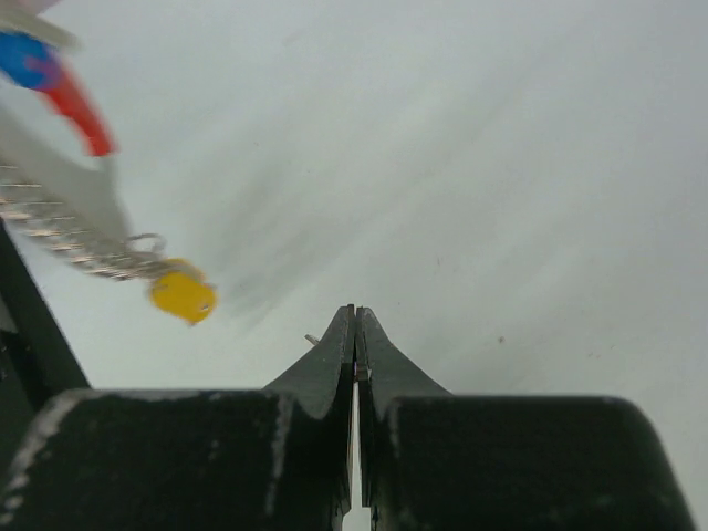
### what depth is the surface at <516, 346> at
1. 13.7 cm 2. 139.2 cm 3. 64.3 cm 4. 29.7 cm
4

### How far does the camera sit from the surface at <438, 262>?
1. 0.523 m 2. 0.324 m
2

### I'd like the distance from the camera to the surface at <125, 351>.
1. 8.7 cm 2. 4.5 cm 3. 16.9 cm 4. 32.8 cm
4

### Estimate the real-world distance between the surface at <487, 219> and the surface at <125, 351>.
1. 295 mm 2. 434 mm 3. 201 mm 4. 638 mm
1

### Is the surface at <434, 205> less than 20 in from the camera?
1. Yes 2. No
1

